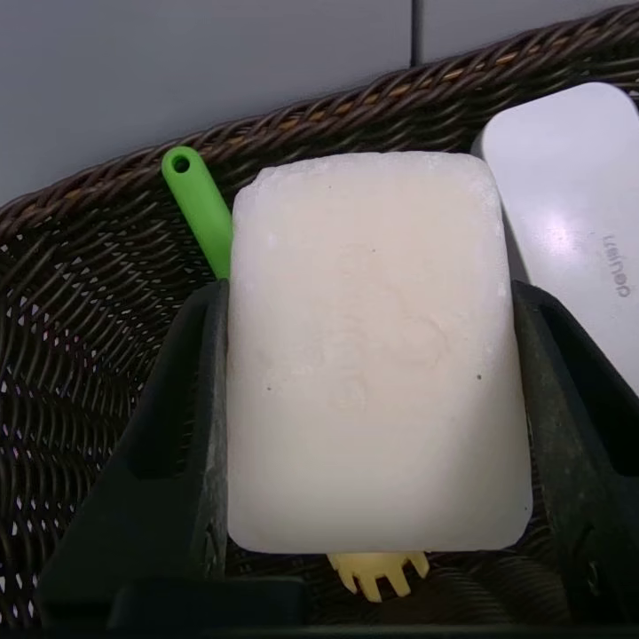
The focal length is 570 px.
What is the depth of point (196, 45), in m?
0.190
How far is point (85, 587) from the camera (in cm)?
6.2
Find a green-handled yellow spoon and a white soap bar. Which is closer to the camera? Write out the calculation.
Green-handled yellow spoon: at (189, 180), depth ≈ 19.1 cm
White soap bar: at (379, 462), depth ≈ 10.3 cm
Compare the depths: 10.3 < 19.1
Answer: white soap bar
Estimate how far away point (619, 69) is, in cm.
21.7
